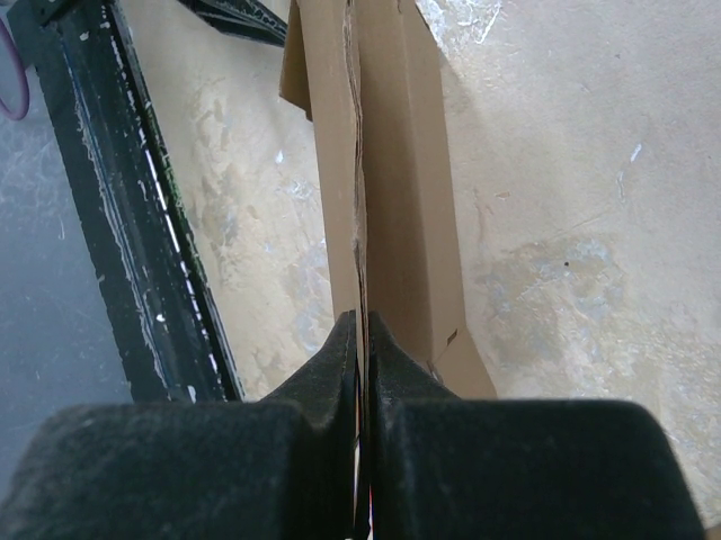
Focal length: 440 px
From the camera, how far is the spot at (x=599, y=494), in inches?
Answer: Approximately 1.2 in.
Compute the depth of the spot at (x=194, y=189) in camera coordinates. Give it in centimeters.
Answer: Approximately 37.9 cm.
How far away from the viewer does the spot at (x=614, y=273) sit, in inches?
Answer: Approximately 9.8 in.
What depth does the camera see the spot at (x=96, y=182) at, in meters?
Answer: Approximately 0.420 m.
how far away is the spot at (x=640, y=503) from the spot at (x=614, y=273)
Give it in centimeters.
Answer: Approximately 25.1 cm.
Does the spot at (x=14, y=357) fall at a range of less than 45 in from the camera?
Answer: Yes.
